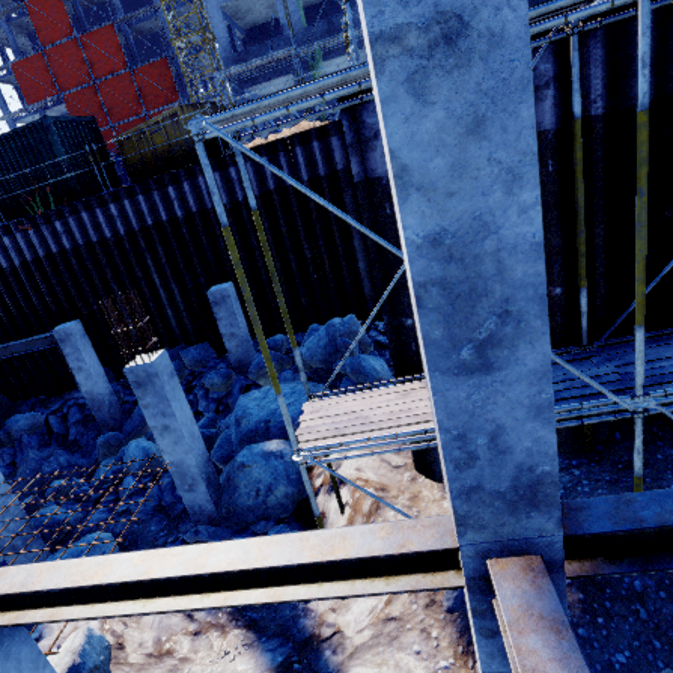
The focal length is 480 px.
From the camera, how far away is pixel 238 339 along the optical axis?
13435 mm

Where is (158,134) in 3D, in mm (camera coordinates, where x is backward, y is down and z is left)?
(-15489, -6338, 5696)

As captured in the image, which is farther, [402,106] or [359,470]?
[359,470]

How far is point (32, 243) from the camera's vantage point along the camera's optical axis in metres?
15.4

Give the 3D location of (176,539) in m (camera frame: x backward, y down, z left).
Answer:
(-9.62, 4.32, 3.39)

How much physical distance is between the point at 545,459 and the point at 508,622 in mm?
916

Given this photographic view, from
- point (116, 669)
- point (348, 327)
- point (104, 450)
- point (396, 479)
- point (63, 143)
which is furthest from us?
point (63, 143)

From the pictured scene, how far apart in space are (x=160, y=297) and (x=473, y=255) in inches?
589

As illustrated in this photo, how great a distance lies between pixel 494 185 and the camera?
2.27 meters

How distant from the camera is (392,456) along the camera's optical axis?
8846 millimetres

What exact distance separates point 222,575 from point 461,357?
258cm

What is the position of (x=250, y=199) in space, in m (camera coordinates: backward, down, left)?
(-6.52, -1.80, 1.17)

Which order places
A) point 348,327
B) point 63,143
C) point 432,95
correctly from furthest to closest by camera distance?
point 63,143, point 348,327, point 432,95

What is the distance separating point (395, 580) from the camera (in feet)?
11.3

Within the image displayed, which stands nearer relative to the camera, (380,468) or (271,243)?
(380,468)

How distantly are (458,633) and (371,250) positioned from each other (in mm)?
5162

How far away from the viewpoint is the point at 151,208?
14.8m

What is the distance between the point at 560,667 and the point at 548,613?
1.00ft

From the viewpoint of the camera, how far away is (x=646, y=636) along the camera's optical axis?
554cm

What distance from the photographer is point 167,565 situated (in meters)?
3.57

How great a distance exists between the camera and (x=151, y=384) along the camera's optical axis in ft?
27.6

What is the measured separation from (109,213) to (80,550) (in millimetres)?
10182

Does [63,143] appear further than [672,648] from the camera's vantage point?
Yes
